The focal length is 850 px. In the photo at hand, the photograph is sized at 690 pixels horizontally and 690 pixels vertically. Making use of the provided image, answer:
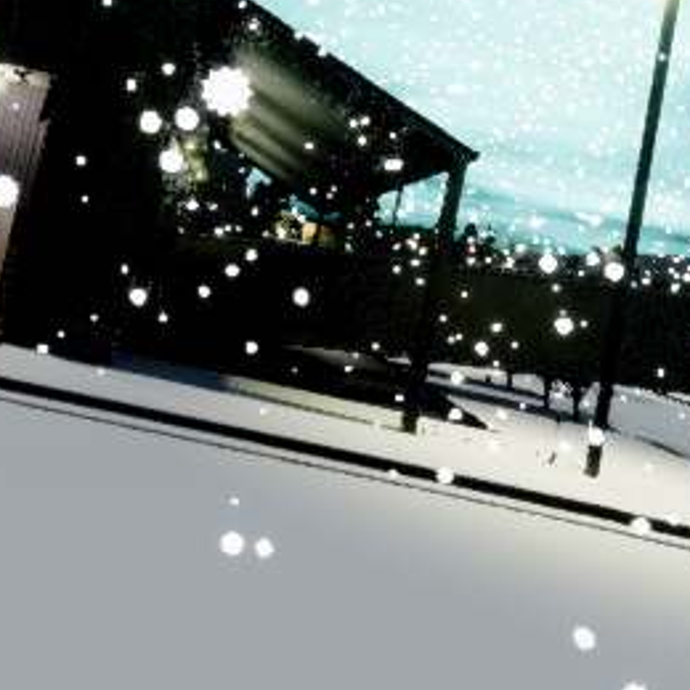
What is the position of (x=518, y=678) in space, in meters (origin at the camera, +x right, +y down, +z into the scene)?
(1.28, 2.51, 7.70)

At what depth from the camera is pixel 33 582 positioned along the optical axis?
676 centimetres

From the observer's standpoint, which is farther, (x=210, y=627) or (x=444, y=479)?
(x=444, y=479)

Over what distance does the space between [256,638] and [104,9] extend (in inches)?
488

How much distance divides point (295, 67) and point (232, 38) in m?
2.03

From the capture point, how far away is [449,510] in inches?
502

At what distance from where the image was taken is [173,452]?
1187cm

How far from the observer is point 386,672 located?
7060mm

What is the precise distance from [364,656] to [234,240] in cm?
1782

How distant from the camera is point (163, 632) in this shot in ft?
21.6

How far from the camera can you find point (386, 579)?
916cm

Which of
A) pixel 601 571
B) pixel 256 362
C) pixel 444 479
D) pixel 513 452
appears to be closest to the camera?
pixel 444 479

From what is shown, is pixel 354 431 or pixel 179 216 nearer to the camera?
pixel 354 431

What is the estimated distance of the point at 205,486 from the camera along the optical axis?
1065cm

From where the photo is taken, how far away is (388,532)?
1086 cm

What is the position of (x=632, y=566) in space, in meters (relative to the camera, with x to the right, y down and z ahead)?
(3.53, 2.63, 12.35)

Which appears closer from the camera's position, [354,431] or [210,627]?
[210,627]

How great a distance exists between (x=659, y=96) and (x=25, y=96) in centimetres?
1279

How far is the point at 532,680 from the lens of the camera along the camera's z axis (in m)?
7.72

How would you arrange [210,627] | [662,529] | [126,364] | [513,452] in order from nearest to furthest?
1. [210,627]
2. [662,529]
3. [126,364]
4. [513,452]

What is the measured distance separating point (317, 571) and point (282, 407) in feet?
24.5

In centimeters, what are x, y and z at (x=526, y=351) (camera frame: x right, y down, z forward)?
(491, -8, 2545)

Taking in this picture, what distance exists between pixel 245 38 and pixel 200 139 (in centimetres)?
1373
